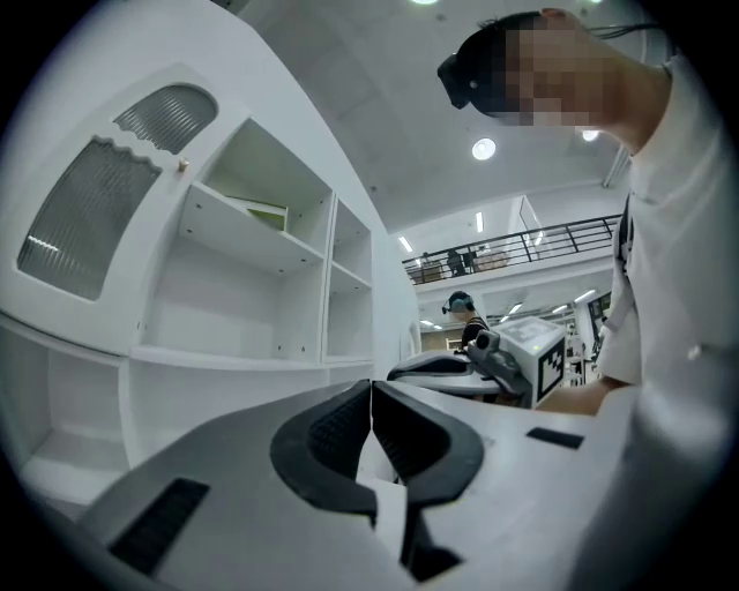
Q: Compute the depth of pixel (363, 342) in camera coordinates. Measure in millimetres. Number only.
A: 704
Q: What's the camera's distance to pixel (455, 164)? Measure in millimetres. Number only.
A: 3642
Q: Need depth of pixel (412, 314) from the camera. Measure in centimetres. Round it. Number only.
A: 211
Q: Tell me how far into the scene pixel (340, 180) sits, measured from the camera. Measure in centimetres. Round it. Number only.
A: 117
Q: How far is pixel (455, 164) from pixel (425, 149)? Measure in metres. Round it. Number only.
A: 0.90
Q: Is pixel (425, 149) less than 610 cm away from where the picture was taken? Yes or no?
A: Yes.
